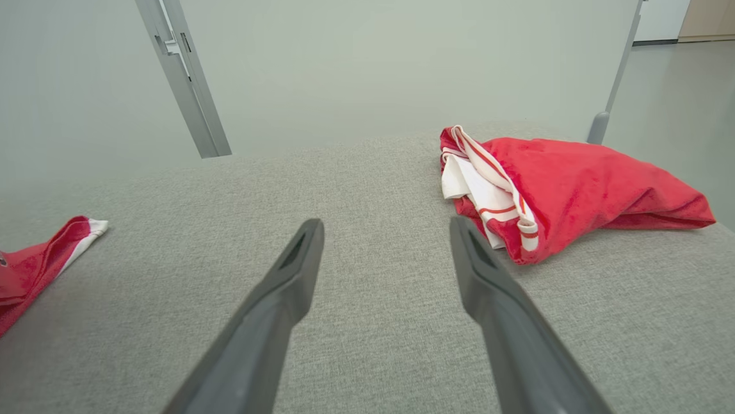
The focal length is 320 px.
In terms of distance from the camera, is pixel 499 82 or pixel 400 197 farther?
pixel 499 82

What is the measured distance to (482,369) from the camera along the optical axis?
0.177 meters

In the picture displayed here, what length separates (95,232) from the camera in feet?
0.947

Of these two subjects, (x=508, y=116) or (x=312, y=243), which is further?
(x=508, y=116)

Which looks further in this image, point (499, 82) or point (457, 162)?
point (499, 82)

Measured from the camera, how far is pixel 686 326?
0.610 feet

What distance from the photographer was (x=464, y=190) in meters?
0.279

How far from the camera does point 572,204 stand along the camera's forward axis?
0.768 ft

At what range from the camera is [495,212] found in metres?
0.247

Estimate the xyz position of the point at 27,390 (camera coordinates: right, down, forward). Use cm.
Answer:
(-20.5, 11.1, 18.0)

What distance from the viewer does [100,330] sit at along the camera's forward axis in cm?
21.0

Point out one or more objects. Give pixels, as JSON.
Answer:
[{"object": "garment", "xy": [9, 274]}]

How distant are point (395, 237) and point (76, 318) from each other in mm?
239

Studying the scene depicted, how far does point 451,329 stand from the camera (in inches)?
7.68

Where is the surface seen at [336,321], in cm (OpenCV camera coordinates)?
(-2.0, 7.4, 20.4)

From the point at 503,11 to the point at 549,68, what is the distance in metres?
0.181

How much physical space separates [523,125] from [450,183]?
0.853ft

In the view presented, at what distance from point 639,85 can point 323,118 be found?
2.582 meters
